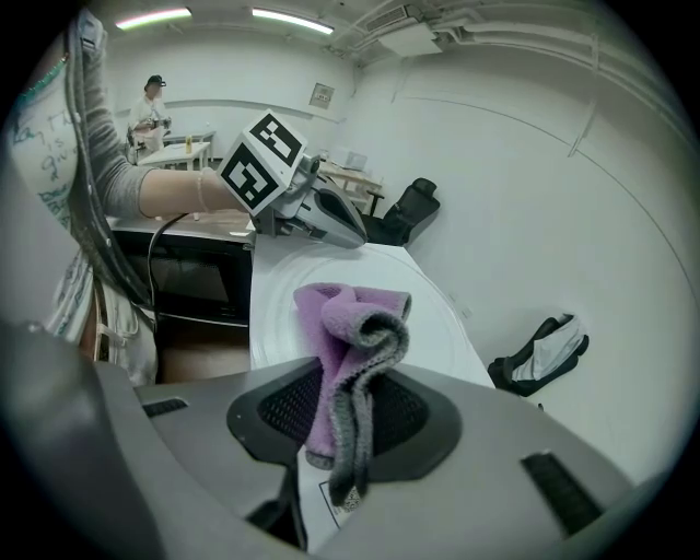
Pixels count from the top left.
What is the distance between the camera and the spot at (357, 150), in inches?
It's about 108.1 inches away.
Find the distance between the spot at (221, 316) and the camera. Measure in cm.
Maybe 31.7 centimetres.
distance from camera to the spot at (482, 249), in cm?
130.8 centimetres.
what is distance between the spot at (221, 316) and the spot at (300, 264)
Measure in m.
My estimate is 0.286 metres.
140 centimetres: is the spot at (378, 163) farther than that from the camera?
Yes
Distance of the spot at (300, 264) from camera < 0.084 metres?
No
